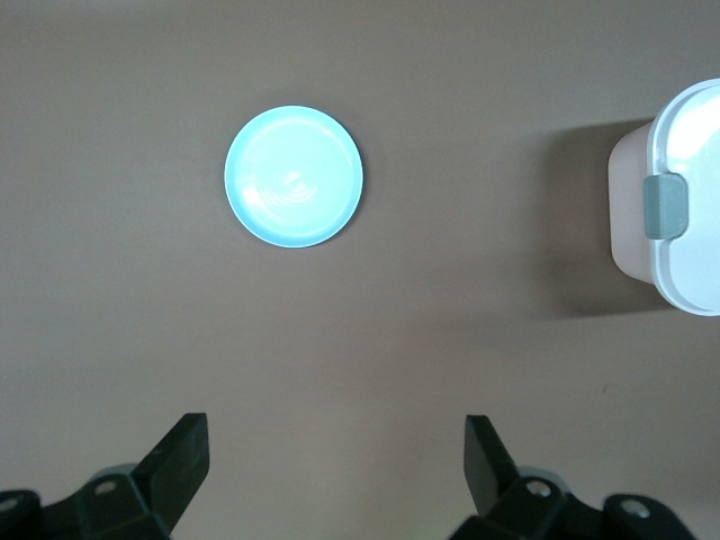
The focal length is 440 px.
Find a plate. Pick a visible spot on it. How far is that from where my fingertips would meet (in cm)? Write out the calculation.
Where the fingertips would meet: at (336, 439), depth ~ 16.4 cm
Plate: at (294, 168), depth ~ 58.9 cm
Ahead = object depth - fingertip depth = 58.9 - 16.4 = 42.5 cm
Right of the fingertips ~ -8.3 cm
Down from the fingertips ~ -20.6 cm
Distance = sqrt(ahead**2 + right**2 + down**2) = sqrt(42.5**2 + (-8.3)**2 + (-20.6)**2) = 48.0 cm
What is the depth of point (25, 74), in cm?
59.0
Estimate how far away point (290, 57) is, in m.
0.58
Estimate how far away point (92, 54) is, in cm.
58.4
